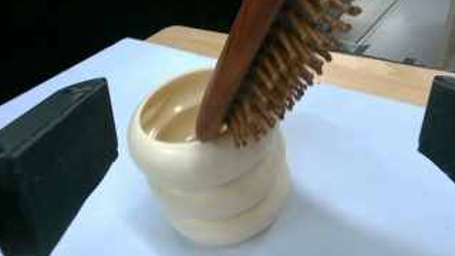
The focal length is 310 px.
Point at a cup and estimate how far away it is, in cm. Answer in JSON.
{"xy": [211, 185], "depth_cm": 18.4}
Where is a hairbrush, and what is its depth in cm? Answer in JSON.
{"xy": [283, 30], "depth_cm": 11.8}
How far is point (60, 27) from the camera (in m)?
1.108
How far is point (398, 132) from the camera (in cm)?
27.9
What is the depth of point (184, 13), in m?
1.402
